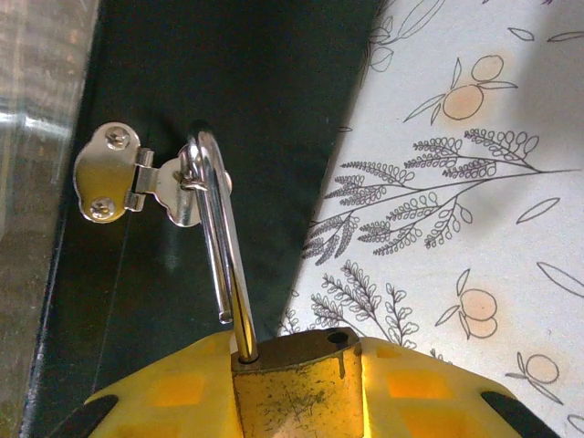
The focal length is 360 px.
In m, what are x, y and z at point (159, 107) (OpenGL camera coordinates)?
(-0.032, 0.026, -0.083)

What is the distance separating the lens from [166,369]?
0.241 ft

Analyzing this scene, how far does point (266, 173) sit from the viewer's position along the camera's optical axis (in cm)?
11.3

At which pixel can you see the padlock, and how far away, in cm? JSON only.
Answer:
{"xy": [290, 362], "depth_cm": 7.6}

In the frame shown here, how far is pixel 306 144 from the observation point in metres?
0.121

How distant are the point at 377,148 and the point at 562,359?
0.263ft

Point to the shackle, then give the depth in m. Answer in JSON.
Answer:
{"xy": [229, 275], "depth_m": 0.076}

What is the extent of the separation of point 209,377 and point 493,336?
0.076 m

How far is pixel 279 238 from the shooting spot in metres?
0.132

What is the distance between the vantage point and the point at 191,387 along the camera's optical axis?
70mm

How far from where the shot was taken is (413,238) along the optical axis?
0.114 m

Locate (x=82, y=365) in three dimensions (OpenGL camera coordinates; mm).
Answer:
(-56, -39, -94)

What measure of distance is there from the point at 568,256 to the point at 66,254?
122 millimetres

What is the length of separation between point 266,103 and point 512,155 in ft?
0.230

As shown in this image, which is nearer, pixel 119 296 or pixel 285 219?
pixel 119 296

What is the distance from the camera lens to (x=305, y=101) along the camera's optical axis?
113mm

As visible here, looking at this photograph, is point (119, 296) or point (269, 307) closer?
point (119, 296)

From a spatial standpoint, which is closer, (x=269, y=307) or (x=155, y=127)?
(x=155, y=127)

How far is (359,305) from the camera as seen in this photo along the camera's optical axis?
125mm
